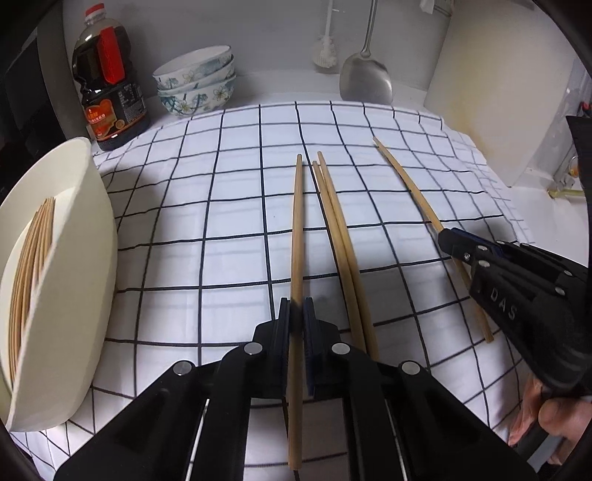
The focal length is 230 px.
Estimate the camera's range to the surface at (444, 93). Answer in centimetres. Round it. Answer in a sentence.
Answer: The camera is separated from the surface at (444, 93) by 30cm.
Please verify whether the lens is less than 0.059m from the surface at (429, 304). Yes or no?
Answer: no
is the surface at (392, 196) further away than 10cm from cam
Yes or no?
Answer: yes
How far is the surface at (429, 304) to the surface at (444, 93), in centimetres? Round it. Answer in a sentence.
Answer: Measured in 3D, the distance from the surface at (429, 304) to the surface at (444, 93) is 44cm.
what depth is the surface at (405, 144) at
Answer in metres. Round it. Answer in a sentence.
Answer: In this image, the depth of the surface at (405, 144) is roughly 0.25m.
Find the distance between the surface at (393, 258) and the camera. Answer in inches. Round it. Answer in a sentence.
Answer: The distance between the lens and the surface at (393, 258) is 6in.
